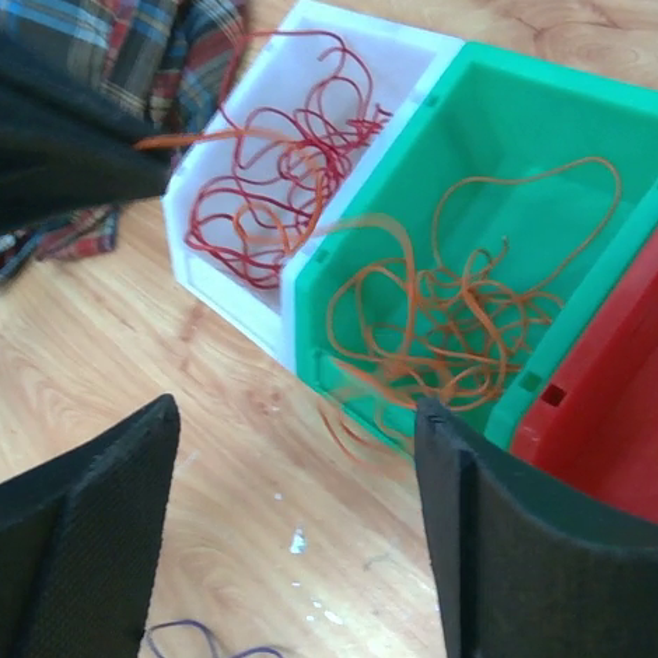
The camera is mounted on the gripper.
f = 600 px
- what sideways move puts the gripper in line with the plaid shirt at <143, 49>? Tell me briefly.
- Best guess: 0.126 m left.
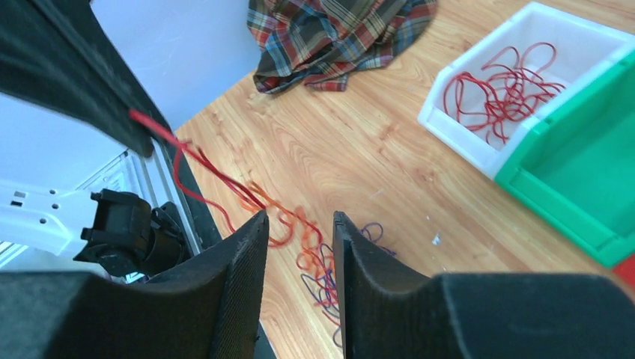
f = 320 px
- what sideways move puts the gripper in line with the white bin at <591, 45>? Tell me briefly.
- Best guess: 0.300 m right.
